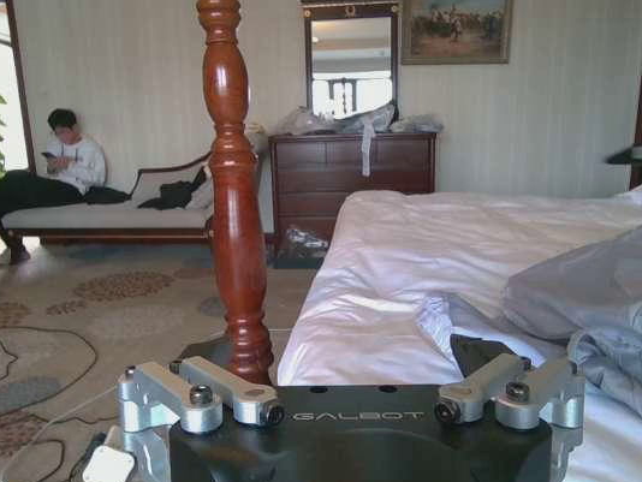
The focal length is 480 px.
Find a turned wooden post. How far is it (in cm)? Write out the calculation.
Position in the image: (237, 248)
Opposite edges: (209, 163), (255, 160)
Size in the image = √((255 − 209)² + (163 − 160)²) = 46 px
Actual size ≈ 8.0 cm
Depth = focal length × actual size / size in the image = 480 × 8.0 / 46 = 83.5 cm
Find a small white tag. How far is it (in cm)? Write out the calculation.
Position in the image: (108, 469)
Opposite edges: (90, 460), (127, 478)
Size in the image = √((127 − 90)² + (478 − 460)²) = 41 px
Actual size ≈ 10.5 cm
Depth = focal length × actual size / size in the image = 480 × 10.5 / 41 = 122.9 cm
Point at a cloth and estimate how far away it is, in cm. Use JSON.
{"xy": [84, 174], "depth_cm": 382.9}
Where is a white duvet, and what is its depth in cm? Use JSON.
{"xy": [400, 248], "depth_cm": 97.2}
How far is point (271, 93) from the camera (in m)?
3.79
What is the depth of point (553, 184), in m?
3.74
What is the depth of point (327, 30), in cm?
361.0
